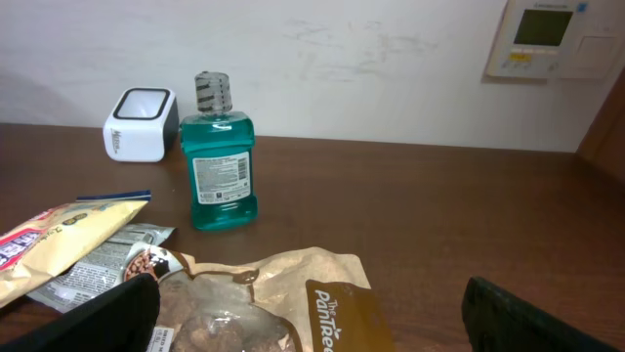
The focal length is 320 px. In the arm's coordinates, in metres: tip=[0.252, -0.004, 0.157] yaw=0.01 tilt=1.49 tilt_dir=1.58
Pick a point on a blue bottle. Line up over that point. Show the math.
Blue bottle: at (218, 140)
Spot straight below the gripper: below the image
Offset right in the image ≈ -0.092 m
Offset up in the image ≈ 0.229 m
Image right, in the arm's axes = (cos(yaw), sin(yaw)) = (cos(0.01), sin(0.01)) = (1.000, 0.010)
Image up, in the arm's axes = (-sin(yaw), cos(yaw)) = (-0.010, 1.000)
Move = offset right * image right + offset up * image up = -0.092 * (1.000, 0.010) + 0.229 * (-0.010, 1.000) = (-0.094, 0.228) m
Target = tip + move = (0.252, -0.004) + (-0.094, 0.228) = (0.158, 0.224) m
Length of the move = sqrt((-0.094)^2 + 0.228^2) = 0.247 m
Already lined up (within 0.02 m)? 0.247 >= 0.02, so no
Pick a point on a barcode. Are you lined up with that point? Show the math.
Barcode: at (244, 159)
Spot straight below the gripper: below the image
Offset right in the image ≈ -0.069 m
Offset up in the image ≈ 0.243 m
Image right, in the arm's axes = (cos(yaw), sin(yaw)) = (cos(0.01), sin(0.01)) = (1.000, 0.010)
Image up, in the arm's axes = (-sin(yaw), cos(yaw)) = (-0.010, 1.000)
Move = offset right * image right + offset up * image up = -0.069 * (1.000, 0.010) + 0.243 * (-0.010, 1.000) = (-0.071, 0.242) m
Target = tip + move = (0.252, -0.004) + (-0.071, 0.242) = (0.181, 0.238) m
Length of the move = sqrt((-0.071)^2 + 0.242^2) = 0.252 m
Lined up (within 0.02 m)? 0.252 >= 0.02, so no
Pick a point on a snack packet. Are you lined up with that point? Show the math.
Snack packet: at (53, 240)
Spot straight below the gripper: below the image
Offset right in the image ≈ -0.216 m
Offset up in the image ≈ 0.139 m
Image right, in the arm's axes = (cos(yaw), sin(yaw)) = (cos(0.01), sin(0.01)) = (1.000, 0.010)
Image up, in the arm's axes = (-sin(yaw), cos(yaw)) = (-0.010, 1.000)
Move = offset right * image right + offset up * image up = -0.216 * (1.000, 0.010) + 0.139 * (-0.010, 1.000) = (-0.217, 0.137) m
Target = tip + move = (0.252, -0.004) + (-0.217, 0.137) = (0.035, 0.133) m
Length of the move = sqrt((-0.217)^2 + 0.137^2) = 0.257 m
Lined up (within 0.02 m)? 0.257 >= 0.02, so no
